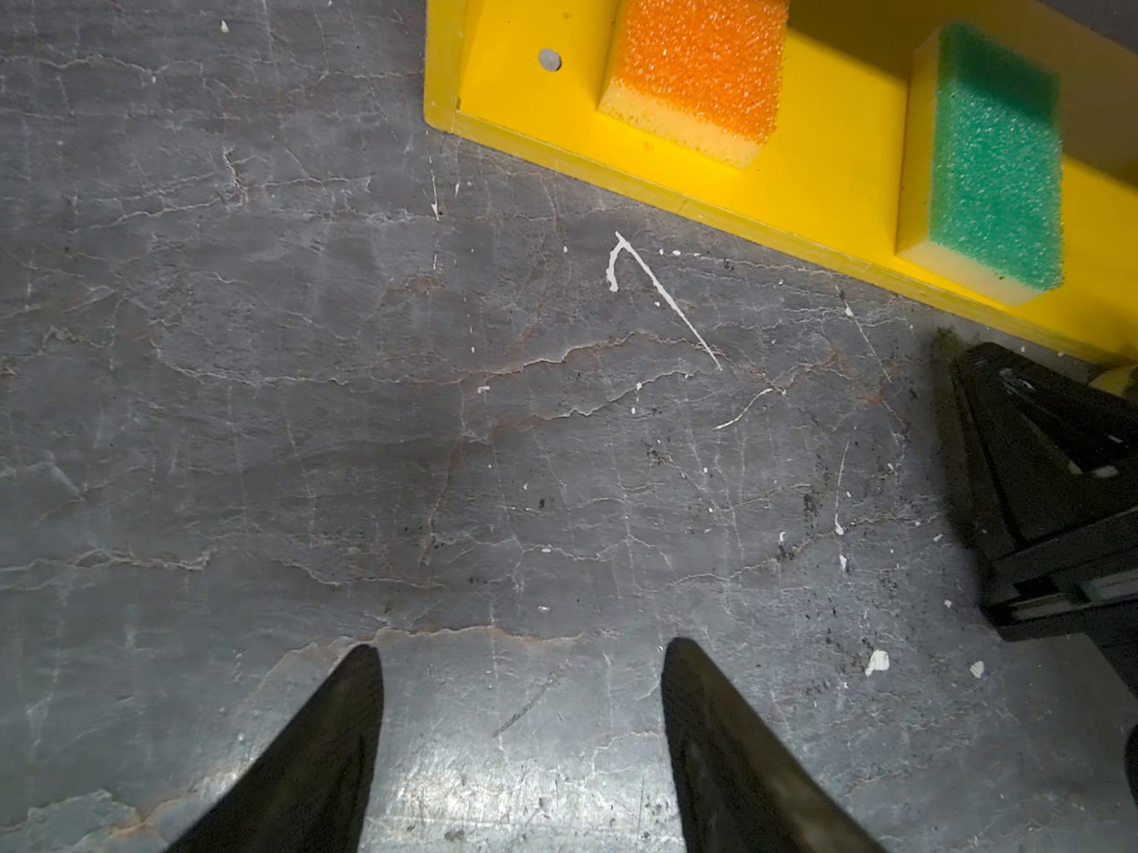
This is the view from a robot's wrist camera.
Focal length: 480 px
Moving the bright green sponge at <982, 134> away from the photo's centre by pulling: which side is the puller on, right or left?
right
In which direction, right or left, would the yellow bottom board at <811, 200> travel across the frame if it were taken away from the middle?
right
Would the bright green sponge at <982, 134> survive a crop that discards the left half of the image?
yes
